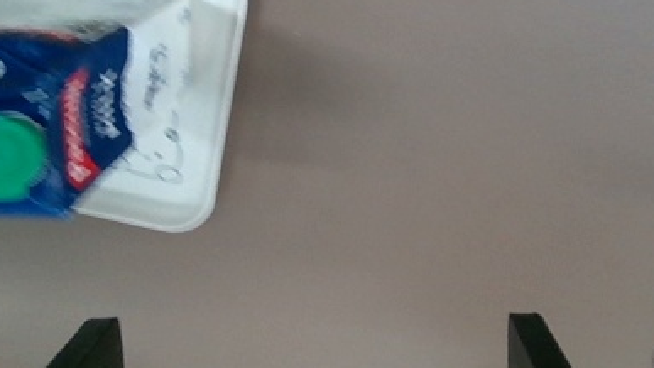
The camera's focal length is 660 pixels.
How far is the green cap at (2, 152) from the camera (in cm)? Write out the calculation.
True size ≈ 3.8 cm
Opposite edges: (2, 113), (2, 201)
Apparent size = 201 − 113 = 88 px
Distance from the camera = focal length × true size / apparent size = 660 × 3.8 / 88 = 28.5 cm
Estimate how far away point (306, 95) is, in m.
0.481
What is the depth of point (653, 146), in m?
0.481
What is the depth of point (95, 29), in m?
0.342
